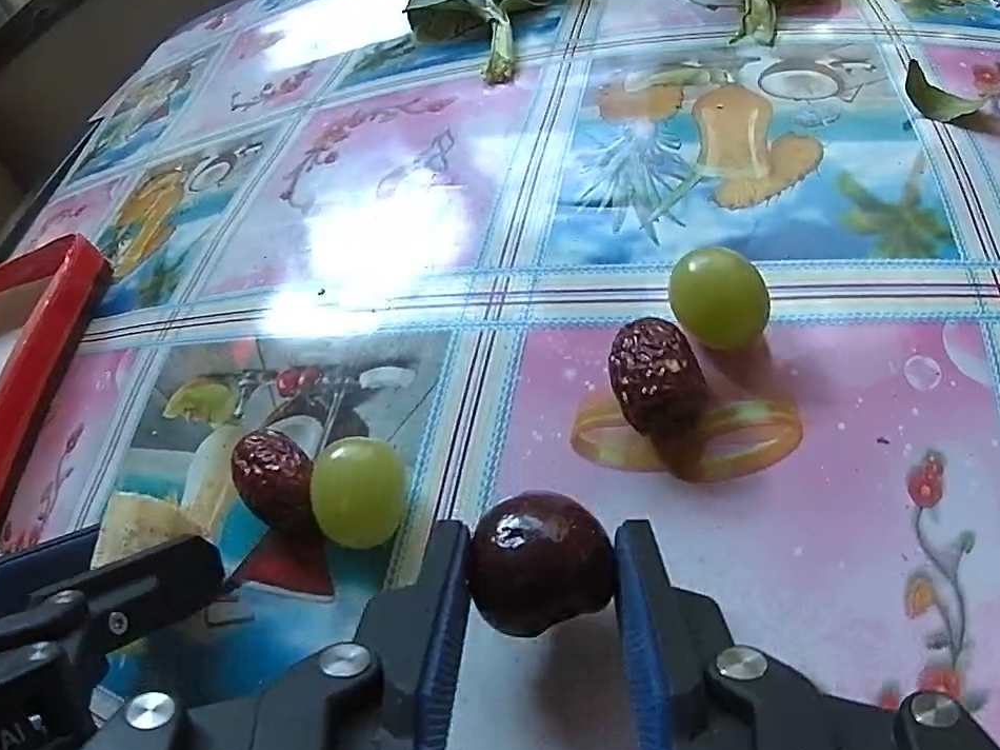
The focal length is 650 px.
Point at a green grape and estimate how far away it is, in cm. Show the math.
Position in the image: (717, 296)
Opposite edges: (718, 247), (718, 349)
Size in pixels = 349 - 247 = 102 px
True size ≈ 2.4 cm
Depth = focal length * true size / size in pixels = 650 * 2.4 / 102 = 15.3 cm
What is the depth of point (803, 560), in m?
0.123
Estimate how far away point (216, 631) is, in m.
0.150
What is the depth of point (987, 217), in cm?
15.5
